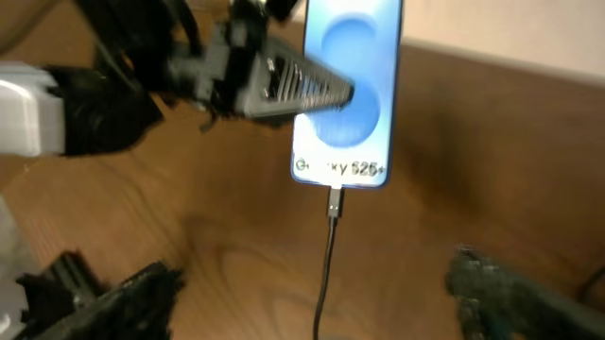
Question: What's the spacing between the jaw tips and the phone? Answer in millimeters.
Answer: 146

